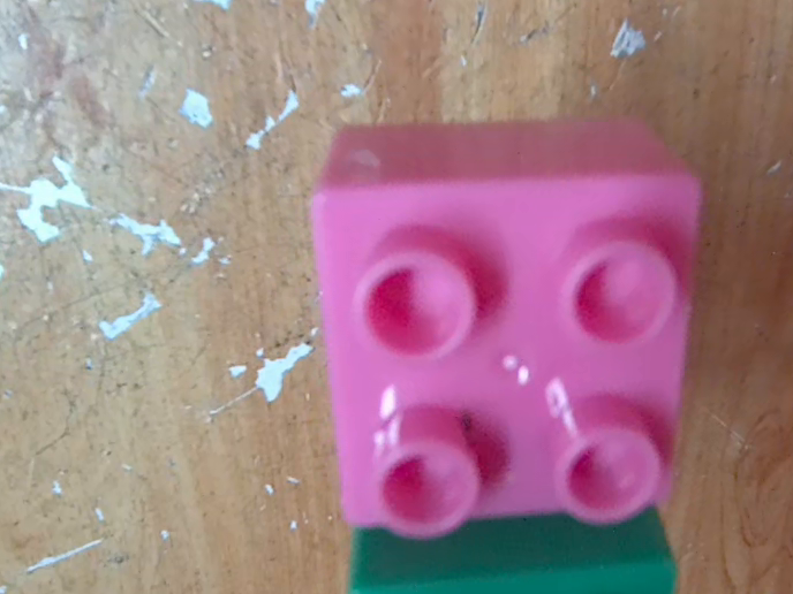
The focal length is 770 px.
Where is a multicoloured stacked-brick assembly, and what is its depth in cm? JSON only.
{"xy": [500, 242], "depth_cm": 6.5}
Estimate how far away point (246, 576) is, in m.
0.201
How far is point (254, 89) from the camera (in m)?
0.148
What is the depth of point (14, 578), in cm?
19.1
